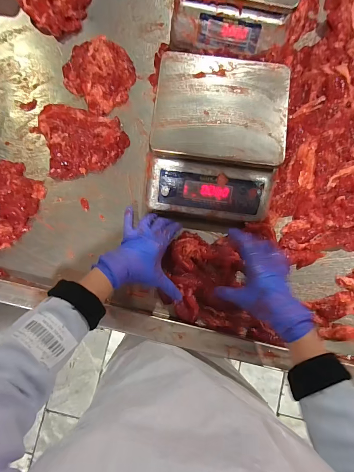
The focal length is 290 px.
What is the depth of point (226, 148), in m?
0.485
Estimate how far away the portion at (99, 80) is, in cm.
60.7
